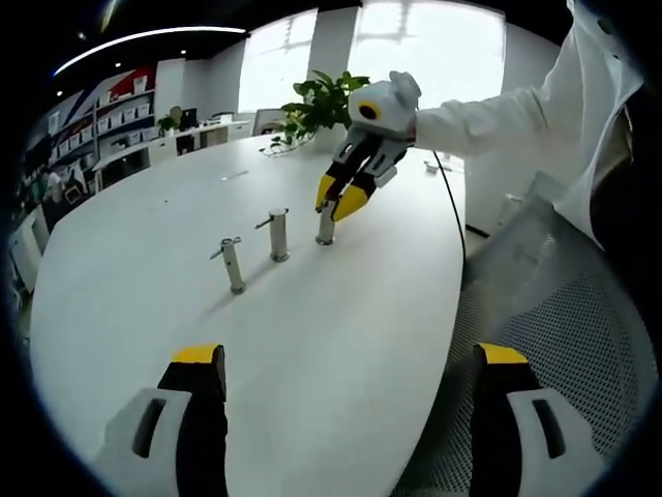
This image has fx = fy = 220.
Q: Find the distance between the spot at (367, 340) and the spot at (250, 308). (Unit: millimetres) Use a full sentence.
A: The straight-line distance between the spot at (367, 340) and the spot at (250, 308) is 122 mm.
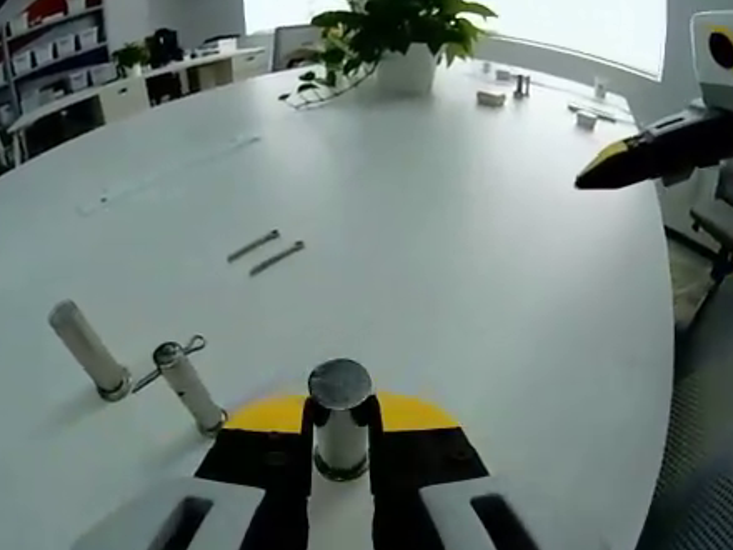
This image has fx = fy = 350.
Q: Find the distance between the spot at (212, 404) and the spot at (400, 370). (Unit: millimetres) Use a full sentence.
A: The straight-line distance between the spot at (212, 404) and the spot at (400, 370) is 103 mm.
